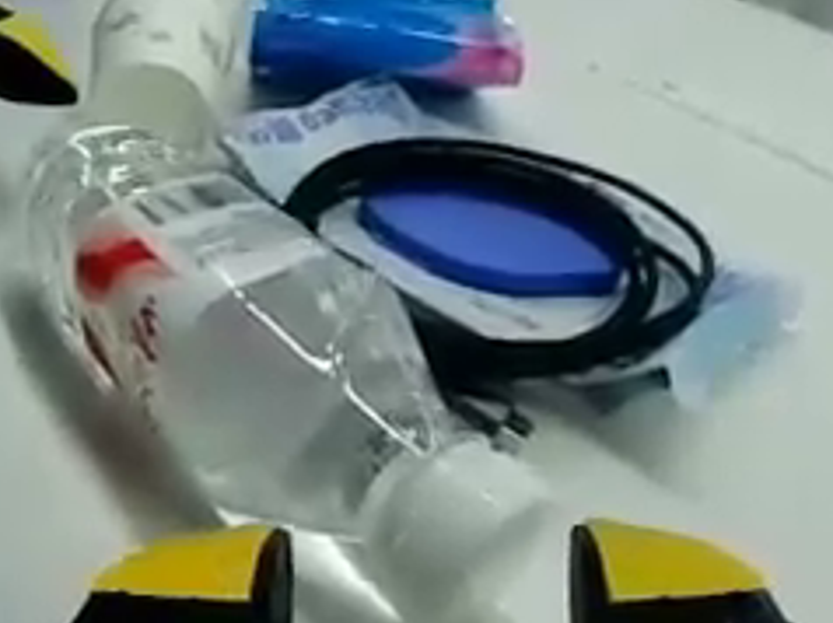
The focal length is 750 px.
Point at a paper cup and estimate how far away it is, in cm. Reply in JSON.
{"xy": [159, 43], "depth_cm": 28.0}
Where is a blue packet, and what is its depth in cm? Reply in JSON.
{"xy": [386, 22], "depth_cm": 34.8}
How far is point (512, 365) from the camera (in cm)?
18.4
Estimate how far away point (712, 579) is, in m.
0.086
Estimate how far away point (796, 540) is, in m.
0.159
